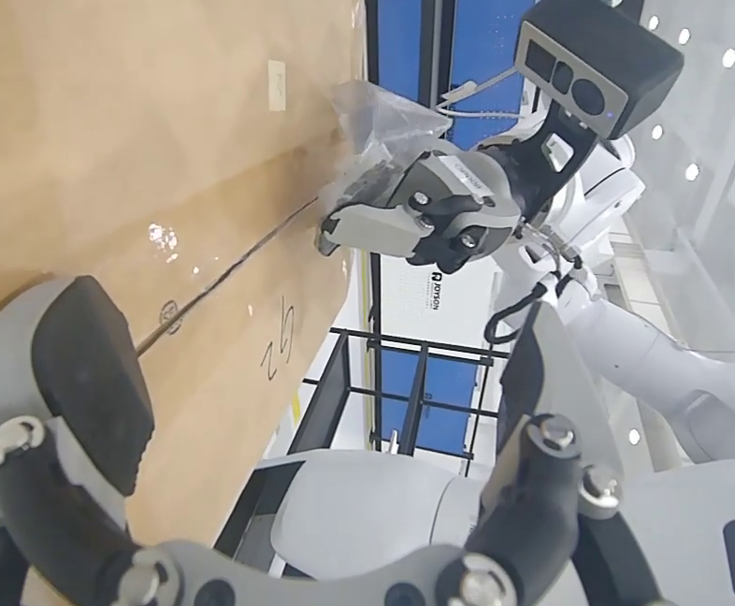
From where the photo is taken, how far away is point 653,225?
494.2 centimetres

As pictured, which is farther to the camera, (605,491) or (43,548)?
(605,491)

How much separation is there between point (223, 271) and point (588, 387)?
12.9 cm

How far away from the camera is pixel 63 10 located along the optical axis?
0.083 meters

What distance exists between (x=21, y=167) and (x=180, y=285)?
6.9 cm

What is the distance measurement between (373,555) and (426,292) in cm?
324.6

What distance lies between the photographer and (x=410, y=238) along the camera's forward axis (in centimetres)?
22.3

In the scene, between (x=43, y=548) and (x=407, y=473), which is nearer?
(x=43, y=548)

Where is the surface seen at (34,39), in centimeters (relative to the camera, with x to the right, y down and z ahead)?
(-6.6, -5.3, 7.8)

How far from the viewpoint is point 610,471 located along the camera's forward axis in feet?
0.277

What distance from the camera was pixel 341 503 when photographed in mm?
541

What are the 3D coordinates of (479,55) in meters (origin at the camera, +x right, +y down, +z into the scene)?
(0.677, -1.493, 2.715)

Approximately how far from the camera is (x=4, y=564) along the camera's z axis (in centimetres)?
6.2

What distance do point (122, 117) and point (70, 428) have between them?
0.262 feet

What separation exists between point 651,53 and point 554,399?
0.552ft

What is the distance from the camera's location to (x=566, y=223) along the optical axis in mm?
314

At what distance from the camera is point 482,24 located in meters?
2.607

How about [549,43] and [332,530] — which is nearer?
[549,43]

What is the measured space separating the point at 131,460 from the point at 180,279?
0.072 m

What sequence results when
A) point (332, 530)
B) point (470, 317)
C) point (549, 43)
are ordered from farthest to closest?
point (470, 317) → point (332, 530) → point (549, 43)

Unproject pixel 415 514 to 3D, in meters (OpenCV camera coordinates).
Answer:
(0.053, 0.234, 0.509)

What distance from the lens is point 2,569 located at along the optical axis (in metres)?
0.061

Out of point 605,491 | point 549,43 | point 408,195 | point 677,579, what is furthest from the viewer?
point 677,579
